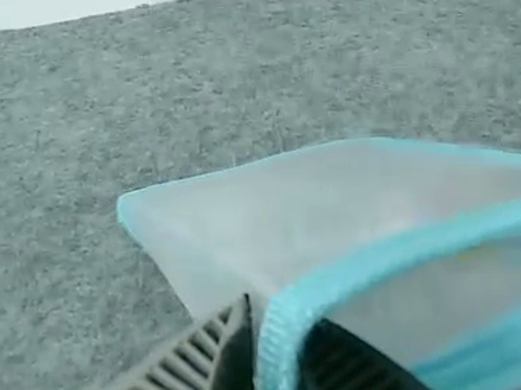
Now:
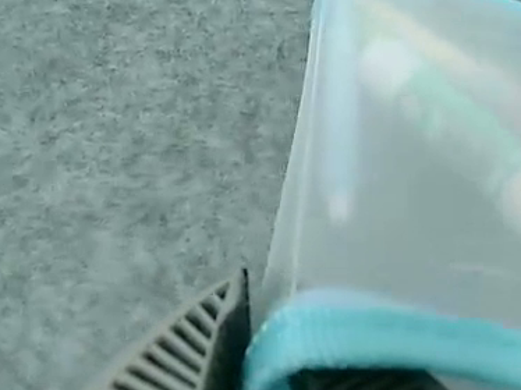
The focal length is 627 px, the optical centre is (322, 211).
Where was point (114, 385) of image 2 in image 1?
on the gripper
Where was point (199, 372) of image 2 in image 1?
on the gripper
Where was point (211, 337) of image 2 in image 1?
on the gripper
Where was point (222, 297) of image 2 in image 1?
on the gripper
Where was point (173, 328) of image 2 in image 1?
on the gripper
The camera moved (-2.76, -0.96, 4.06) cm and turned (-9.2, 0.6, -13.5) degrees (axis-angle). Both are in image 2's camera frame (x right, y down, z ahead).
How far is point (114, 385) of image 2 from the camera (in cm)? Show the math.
Same point in image 1: it moves with the camera, so can't triangulate
Depth by eye: about 8.1 cm
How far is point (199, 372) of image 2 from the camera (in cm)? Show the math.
Same point in image 1: it moves with the camera, so can't triangulate
Depth by eye: about 8.4 cm
